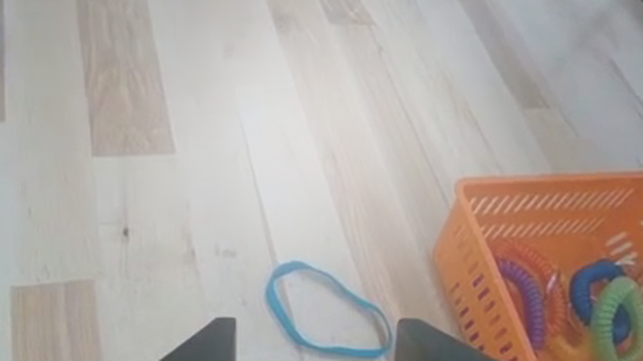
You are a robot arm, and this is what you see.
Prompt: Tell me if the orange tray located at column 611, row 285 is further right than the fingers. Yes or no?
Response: Yes

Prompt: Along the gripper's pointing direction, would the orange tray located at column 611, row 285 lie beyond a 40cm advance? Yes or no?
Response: No

